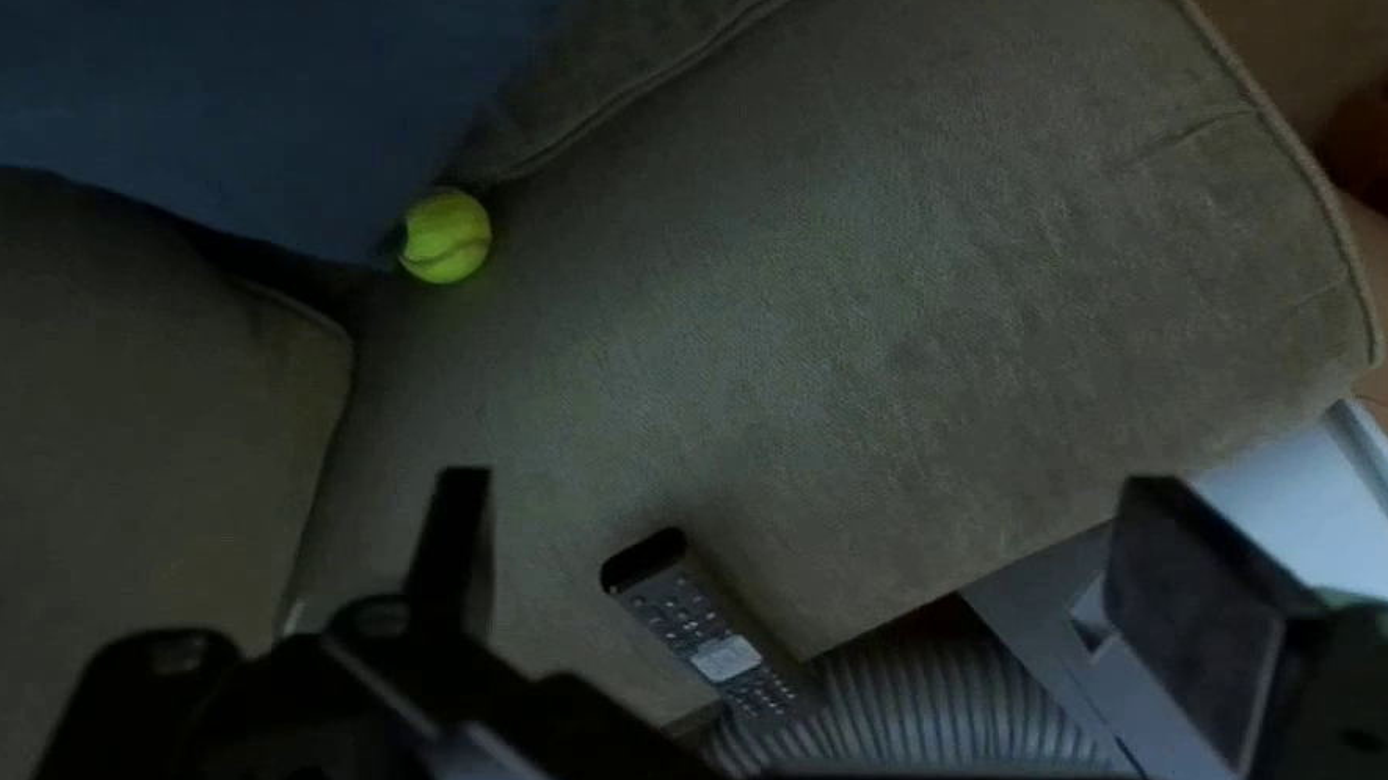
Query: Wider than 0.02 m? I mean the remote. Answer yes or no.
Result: Yes.
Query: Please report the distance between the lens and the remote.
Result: Approximately 0.622 m.
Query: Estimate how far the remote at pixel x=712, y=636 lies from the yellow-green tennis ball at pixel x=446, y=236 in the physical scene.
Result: Approximately 0.289 m.
